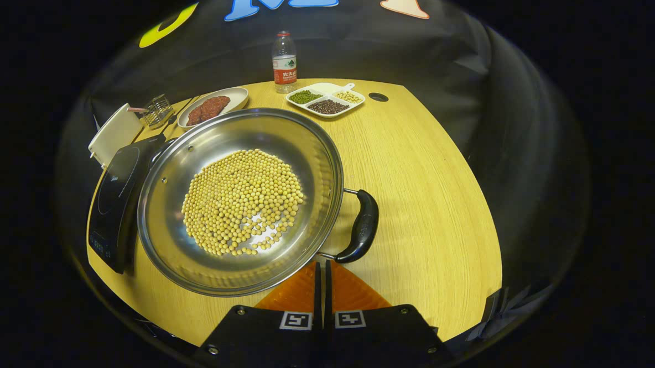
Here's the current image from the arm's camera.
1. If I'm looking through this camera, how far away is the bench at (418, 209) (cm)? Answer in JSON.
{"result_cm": 22.2}
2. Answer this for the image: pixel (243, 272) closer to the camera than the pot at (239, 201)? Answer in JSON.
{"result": true}
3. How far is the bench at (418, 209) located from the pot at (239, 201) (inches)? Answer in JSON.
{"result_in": 9.4}
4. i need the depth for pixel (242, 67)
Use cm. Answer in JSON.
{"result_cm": 42.1}
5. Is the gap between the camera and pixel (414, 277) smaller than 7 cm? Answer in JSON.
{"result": false}
